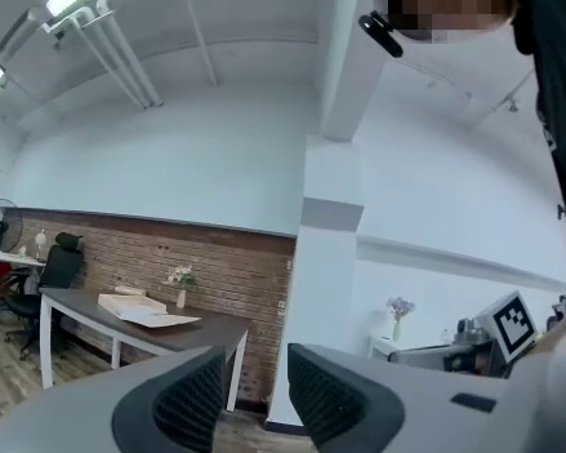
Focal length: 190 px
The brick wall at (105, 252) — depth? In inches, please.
57.4 inches.

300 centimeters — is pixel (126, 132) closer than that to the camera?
Yes.

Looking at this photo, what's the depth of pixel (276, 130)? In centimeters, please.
173.3 centimeters.

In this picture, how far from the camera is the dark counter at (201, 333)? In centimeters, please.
79.2 centimeters.

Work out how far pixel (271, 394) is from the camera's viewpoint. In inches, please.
44.9 inches.

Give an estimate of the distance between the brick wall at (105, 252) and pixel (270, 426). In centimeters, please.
213.4 centimeters.

